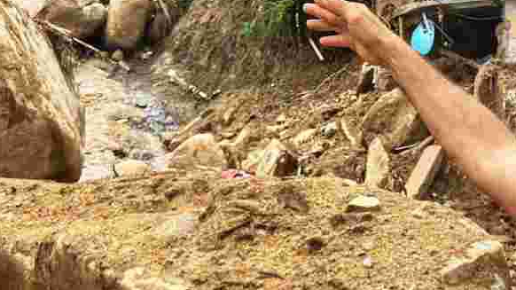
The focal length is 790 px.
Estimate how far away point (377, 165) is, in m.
5.898
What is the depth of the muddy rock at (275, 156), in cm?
477.7
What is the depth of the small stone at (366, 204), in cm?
197.5
